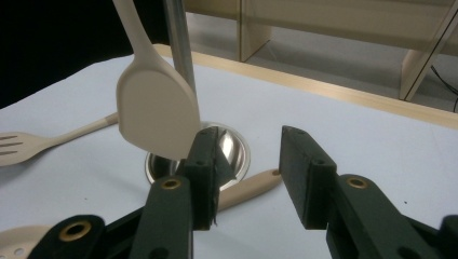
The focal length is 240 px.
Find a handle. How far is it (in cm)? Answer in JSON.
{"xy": [255, 186], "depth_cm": 27.1}
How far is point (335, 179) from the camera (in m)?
0.07
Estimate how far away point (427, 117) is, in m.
0.40
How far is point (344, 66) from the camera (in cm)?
169.7
